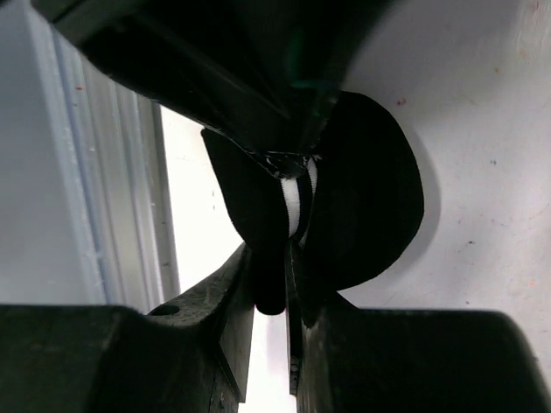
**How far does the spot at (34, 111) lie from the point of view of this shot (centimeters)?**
24.3 cm

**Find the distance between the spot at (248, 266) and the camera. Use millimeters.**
116 mm

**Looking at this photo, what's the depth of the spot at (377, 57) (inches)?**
4.7 in

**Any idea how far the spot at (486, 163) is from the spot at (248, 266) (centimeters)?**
8.6 cm

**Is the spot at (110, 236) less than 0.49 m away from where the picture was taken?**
yep

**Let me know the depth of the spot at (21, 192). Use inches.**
11.6 in

